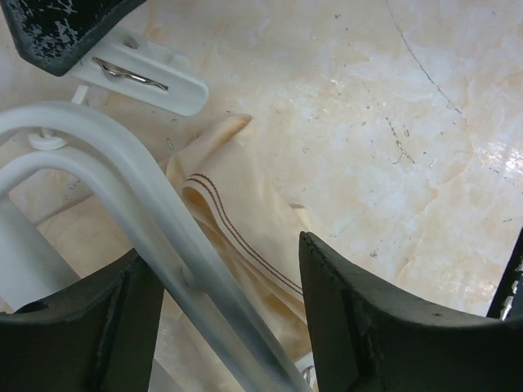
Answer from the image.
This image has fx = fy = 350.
(1) Determine the axial distance between the fingertips and the small white clip at column 135, row 67. Answer in a sentence.
Solution: That'd be 0.022 meters.
(2) Left of the end effector or right of it, where's the small white clip at column 135, row 67? Tell me briefly.
Solution: Confirmed: left.
